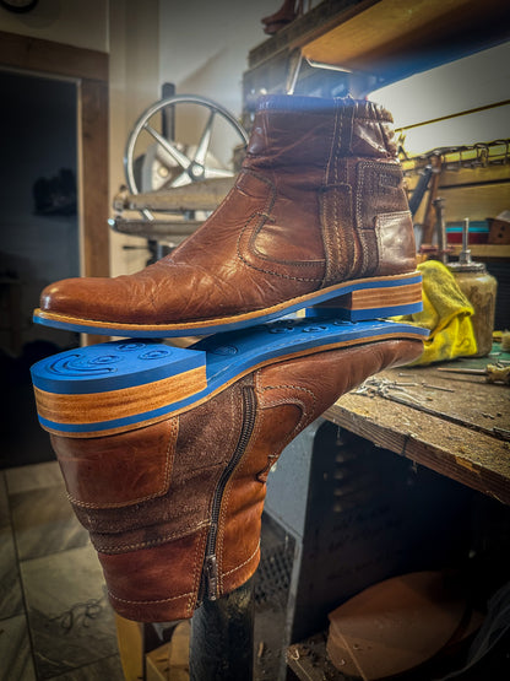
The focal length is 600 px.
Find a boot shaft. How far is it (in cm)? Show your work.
Location: (318, 134)
Edges: (250, 136), (392, 130)
Span in the image = √((392 - 250)² + (136 - 130)²) = 142 px
Real span ≈ 11.2 cm
Distance = focal length · real span / span in the image = 600 · 11.2 / 142 = 47.3 cm
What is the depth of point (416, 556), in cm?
85.2
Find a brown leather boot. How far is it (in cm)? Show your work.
Location: (201, 477)
Edges: (102, 562), (418, 338)
Span in the image = √((418 - 102)² + (562 - 338)²) = 387 px
Real span ≈ 28.5 cm
Distance = focal length · real span / span in the image = 600 · 28.5 / 387 = 44.2 cm
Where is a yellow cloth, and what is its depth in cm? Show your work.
Location: (443, 315)
Edges: (434, 260), (450, 358)
Span in the image = √((450 - 434)² + (358 - 260)²) = 99 px
Real span ≈ 12.9 cm
Distance = focal length · real span / span in the image = 600 · 12.9 / 99 = 78.2 cm
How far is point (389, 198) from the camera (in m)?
0.507
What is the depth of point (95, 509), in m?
0.406
